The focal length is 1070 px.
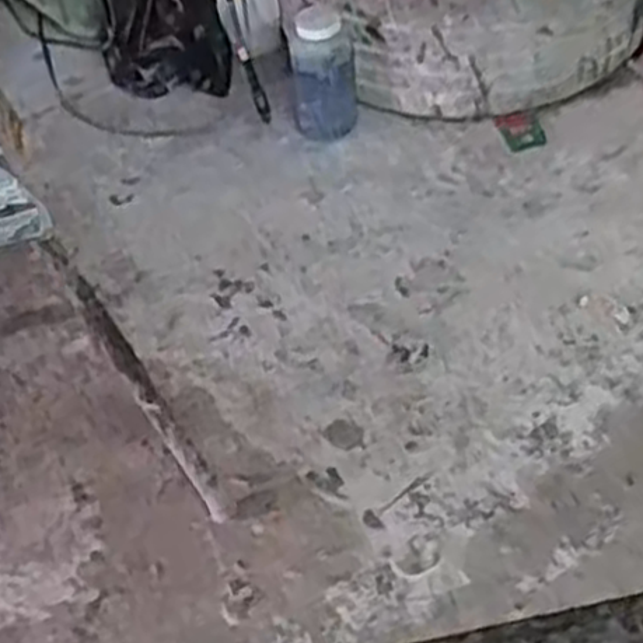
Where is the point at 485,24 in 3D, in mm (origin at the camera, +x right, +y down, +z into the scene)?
(225, -409, 1504)

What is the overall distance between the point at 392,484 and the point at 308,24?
2.298ft

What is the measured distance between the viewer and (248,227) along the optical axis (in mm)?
1553

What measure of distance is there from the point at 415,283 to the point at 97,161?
23.84 inches

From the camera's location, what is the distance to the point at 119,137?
176.0 cm

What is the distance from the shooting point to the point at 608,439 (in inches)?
49.63

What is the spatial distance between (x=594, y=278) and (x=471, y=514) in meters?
0.394

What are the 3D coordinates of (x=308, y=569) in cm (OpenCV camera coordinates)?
(-1.4, 27.4, 117.2)

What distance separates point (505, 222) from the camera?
1.503 m

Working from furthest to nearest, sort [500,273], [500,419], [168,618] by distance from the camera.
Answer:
[500,273], [500,419], [168,618]

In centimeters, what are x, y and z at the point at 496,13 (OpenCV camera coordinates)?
(23.7, -41.8, 148.2)

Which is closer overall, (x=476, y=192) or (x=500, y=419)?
(x=500, y=419)

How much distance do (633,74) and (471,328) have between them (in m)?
0.576

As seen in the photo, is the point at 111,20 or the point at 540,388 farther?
the point at 111,20

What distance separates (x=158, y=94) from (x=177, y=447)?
0.796 meters

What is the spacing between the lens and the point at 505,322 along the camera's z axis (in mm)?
1378

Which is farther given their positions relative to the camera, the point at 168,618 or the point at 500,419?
the point at 500,419

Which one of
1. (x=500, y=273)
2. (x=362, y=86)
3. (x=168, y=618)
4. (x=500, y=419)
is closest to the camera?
(x=168, y=618)

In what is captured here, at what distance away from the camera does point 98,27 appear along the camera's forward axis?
1855 millimetres

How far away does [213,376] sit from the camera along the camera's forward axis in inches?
53.96

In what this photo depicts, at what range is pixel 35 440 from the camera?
1.343m

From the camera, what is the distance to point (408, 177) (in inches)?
62.43

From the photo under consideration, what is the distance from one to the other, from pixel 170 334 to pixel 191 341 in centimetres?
3.6
